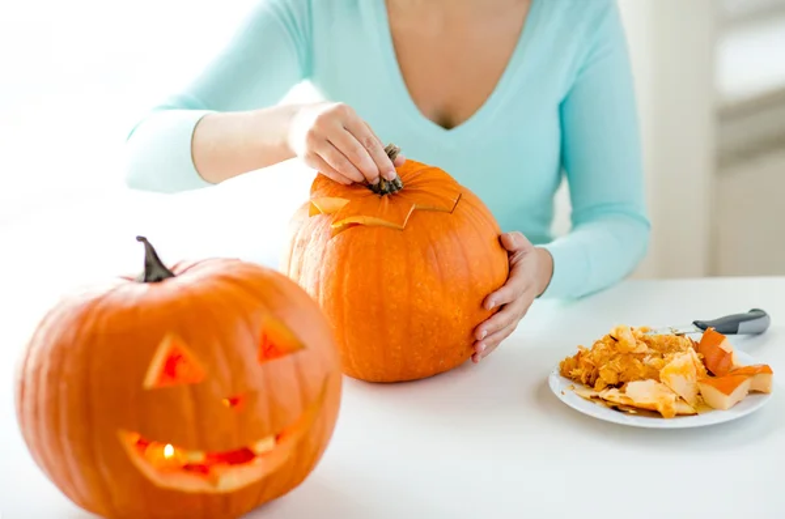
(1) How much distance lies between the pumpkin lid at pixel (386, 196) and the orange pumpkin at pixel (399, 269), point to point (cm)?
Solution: The distance is about 10.5 cm.
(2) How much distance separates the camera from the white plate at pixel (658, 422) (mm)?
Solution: I'd estimate 1307 mm.
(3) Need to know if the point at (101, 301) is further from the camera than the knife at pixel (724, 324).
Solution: no
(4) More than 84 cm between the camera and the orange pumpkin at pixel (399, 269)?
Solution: yes
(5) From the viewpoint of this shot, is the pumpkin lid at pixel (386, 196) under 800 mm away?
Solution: no
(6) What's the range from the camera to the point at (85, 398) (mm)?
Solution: Roughly 1140 mm.
